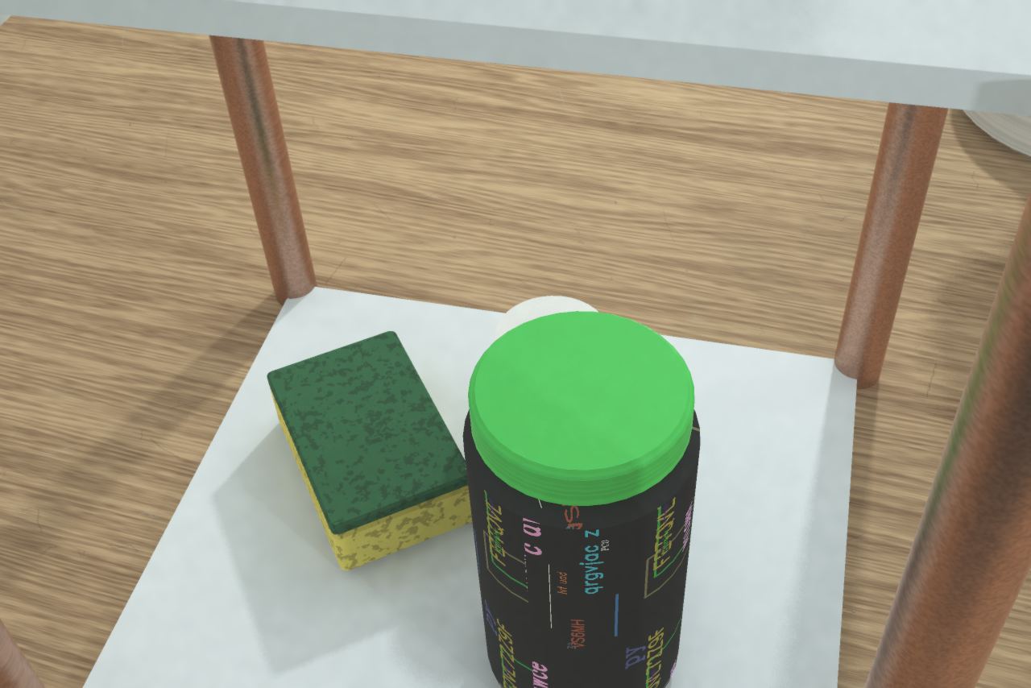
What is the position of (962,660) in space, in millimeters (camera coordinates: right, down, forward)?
(86, 61, 235)

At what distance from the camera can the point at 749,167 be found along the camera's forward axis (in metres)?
0.639

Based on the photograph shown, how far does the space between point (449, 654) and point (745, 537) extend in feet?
0.402

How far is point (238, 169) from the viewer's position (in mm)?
656

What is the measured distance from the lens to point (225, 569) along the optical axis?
18.55 inches

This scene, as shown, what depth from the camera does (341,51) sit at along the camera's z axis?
0.732 meters

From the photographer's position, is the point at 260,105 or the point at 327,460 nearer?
the point at 327,460

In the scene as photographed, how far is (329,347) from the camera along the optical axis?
55.2 cm

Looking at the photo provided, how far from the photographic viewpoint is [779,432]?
0.507 m

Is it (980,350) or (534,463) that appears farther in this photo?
(534,463)

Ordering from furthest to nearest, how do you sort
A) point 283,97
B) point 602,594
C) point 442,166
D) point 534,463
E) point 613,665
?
point 283,97 > point 442,166 > point 613,665 > point 602,594 > point 534,463

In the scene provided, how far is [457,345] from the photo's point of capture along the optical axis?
1.803 ft

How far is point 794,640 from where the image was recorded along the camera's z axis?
0.440 m

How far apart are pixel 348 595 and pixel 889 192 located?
0.830 ft

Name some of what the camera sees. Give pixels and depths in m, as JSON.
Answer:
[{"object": "jar", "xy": [581, 500], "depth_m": 0.325}]

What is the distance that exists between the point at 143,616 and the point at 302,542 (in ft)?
0.212

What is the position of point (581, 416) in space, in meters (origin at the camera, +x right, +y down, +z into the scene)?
(0.018, 0.020, 0.332)

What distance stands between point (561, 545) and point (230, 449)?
8.68 inches
